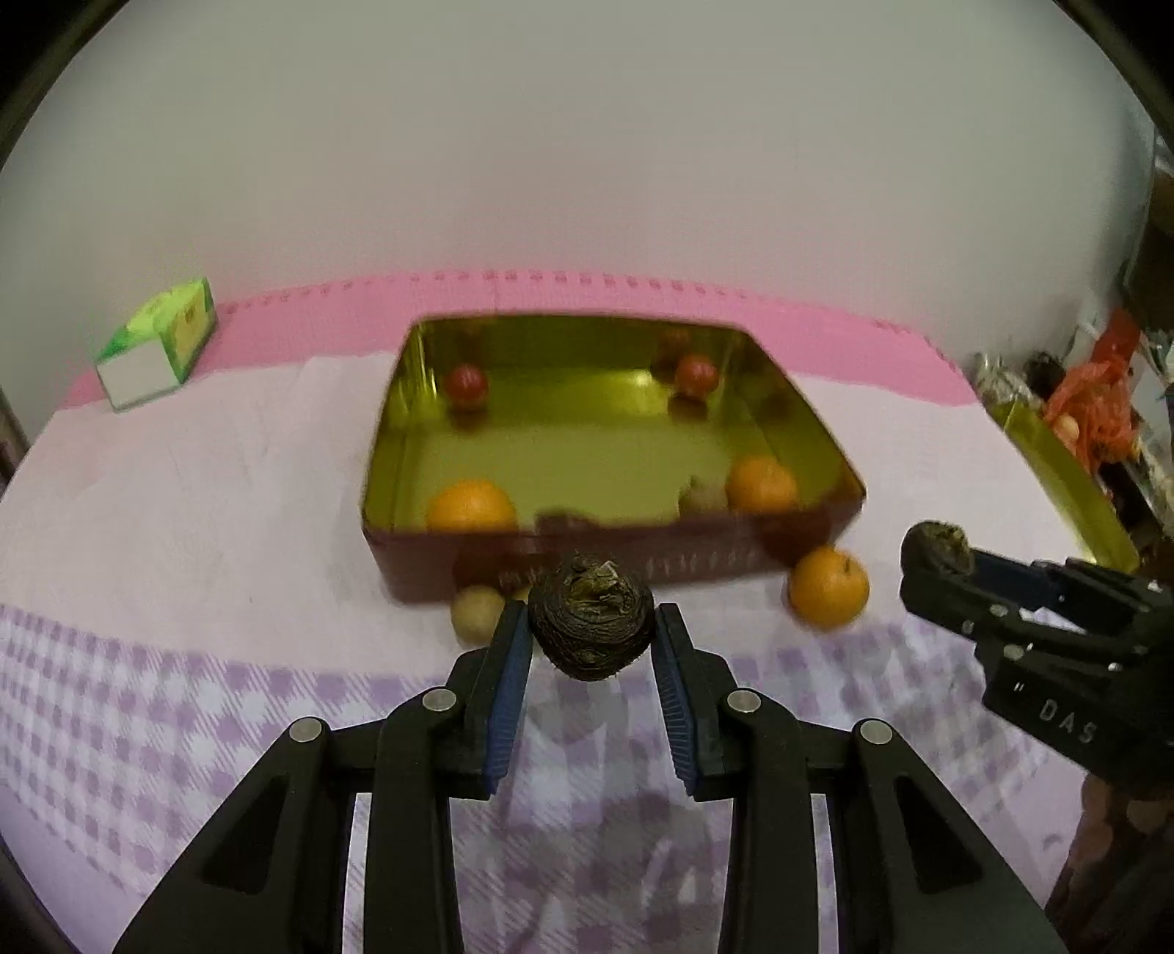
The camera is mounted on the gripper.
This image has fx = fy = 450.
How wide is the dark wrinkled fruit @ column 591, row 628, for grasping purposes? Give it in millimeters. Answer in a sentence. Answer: Side to side, the width of the dark wrinkled fruit @ column 591, row 628 is about 30 mm.
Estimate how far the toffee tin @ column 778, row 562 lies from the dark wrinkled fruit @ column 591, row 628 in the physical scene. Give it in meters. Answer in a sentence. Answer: The dark wrinkled fruit @ column 591, row 628 and the toffee tin @ column 778, row 562 sit about 0.141 m from each other.
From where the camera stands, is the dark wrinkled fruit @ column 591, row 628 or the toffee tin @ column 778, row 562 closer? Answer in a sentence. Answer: Between the dark wrinkled fruit @ column 591, row 628 and the toffee tin @ column 778, row 562, the one that comes first in depth is the dark wrinkled fruit.
